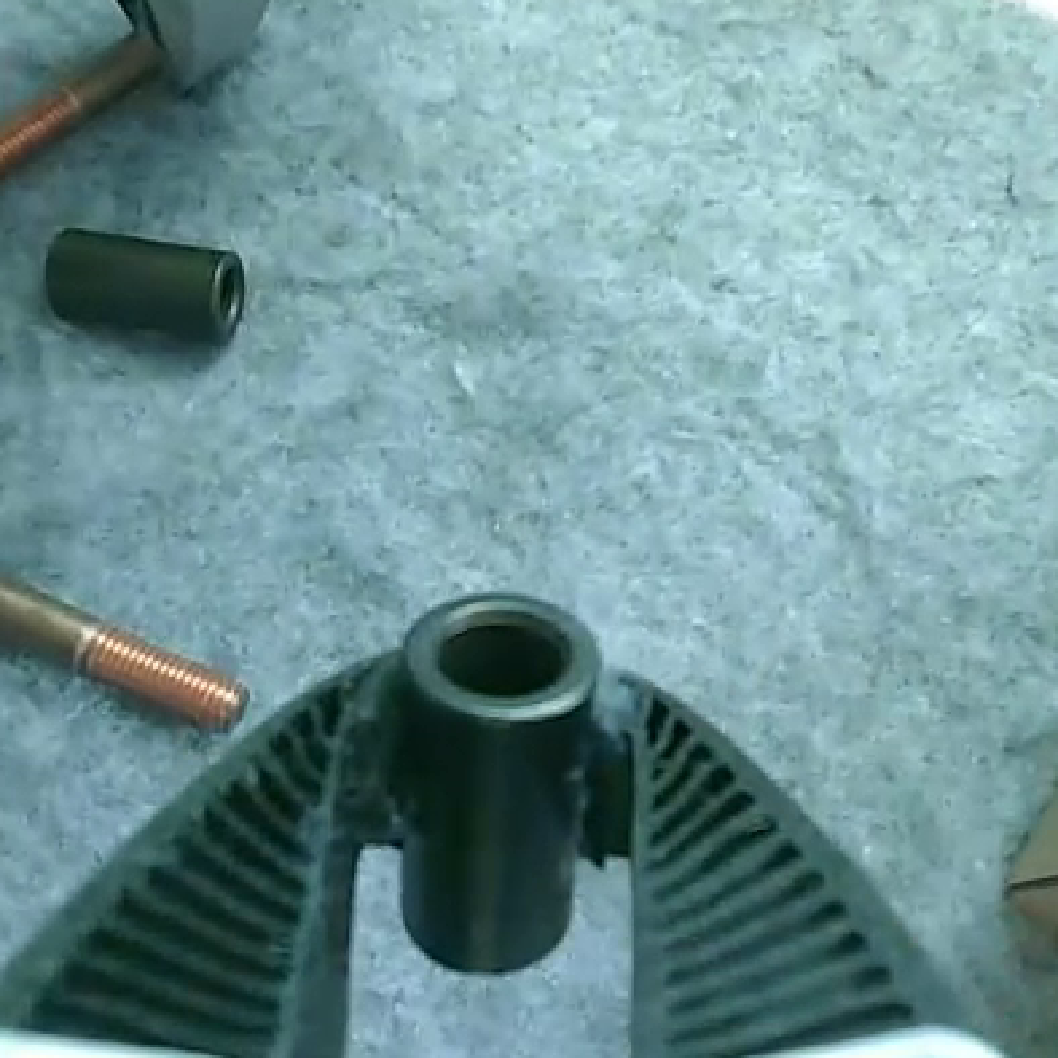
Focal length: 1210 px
<question>Is the sleeve's width under 30 millimeters? True or false?</question>
<answer>true</answer>
<question>Need depth of the sleeve from the camera. I need it in mm. A rough figure will do. Just the number.</question>
<answer>109</answer>
<question>Next: overall length of the sleeve. I need it in mm. A rough figure will do. Just the number.</question>
<answer>38</answer>
